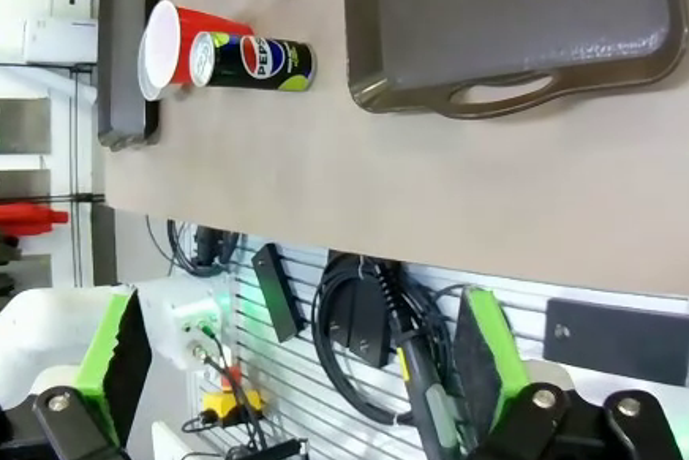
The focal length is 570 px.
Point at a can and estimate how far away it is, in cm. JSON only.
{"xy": [228, 60], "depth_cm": 51.0}
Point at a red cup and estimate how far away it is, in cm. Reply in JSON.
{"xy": [171, 29], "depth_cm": 60.8}
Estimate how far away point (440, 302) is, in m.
0.623
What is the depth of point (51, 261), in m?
3.861
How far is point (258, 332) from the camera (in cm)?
94.2
